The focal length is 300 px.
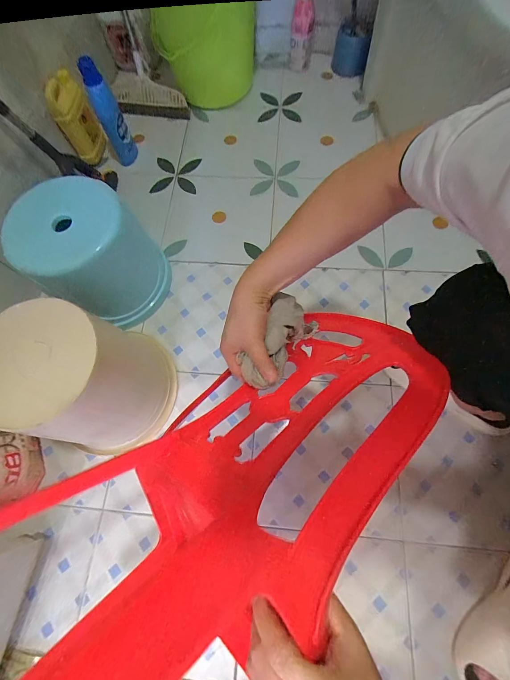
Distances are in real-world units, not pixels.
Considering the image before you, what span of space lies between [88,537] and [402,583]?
2.010ft

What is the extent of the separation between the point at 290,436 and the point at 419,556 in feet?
1.526

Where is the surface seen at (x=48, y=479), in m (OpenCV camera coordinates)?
(-0.437, 0.295, 0.629)

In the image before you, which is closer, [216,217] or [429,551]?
[429,551]

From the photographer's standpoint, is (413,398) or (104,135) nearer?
(413,398)

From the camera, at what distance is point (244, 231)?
3.059 feet

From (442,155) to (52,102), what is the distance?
3.232 ft

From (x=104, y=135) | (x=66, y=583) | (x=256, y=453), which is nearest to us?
(x=256, y=453)

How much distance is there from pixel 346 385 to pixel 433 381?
0.096 metres

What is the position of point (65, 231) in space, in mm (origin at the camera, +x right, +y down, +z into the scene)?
(-382, -219, 599)

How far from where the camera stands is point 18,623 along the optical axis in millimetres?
556

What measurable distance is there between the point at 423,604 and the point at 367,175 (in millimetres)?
706

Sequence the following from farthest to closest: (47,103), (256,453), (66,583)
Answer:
1. (47,103)
2. (66,583)
3. (256,453)

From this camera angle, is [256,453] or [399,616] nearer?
[256,453]

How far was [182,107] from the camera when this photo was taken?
991 mm

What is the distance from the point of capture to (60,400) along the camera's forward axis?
41.9 cm

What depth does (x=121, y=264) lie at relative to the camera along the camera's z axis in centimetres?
68.4

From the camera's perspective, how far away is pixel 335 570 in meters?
0.244

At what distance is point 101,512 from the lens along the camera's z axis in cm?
61.6

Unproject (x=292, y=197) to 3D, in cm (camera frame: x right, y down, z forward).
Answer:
(11.3, -42.8, 89.0)

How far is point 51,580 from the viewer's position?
0.581 meters

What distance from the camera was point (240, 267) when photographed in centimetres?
79.4

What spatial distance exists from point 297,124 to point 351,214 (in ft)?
2.951
